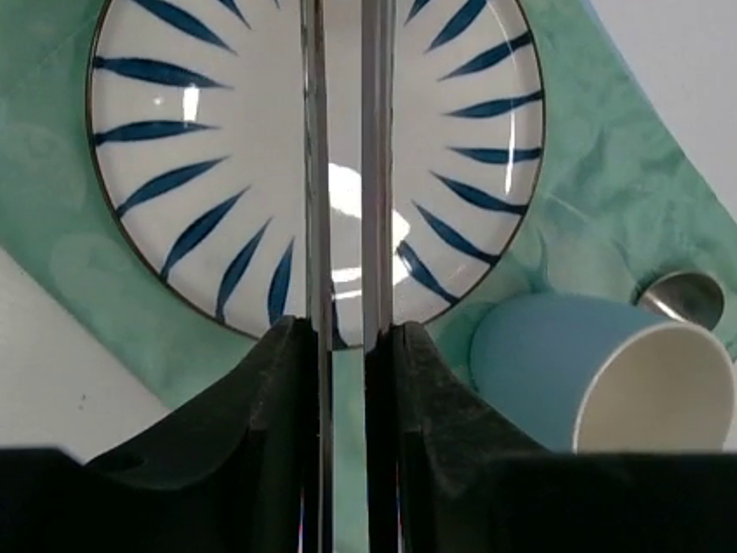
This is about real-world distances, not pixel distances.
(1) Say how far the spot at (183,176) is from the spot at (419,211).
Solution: About 0.107 meters
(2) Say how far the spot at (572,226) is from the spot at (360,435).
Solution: About 0.151 meters
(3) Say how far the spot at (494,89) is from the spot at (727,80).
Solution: About 0.158 meters
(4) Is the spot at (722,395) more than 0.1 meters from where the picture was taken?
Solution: Yes
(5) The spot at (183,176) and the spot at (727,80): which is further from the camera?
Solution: The spot at (727,80)
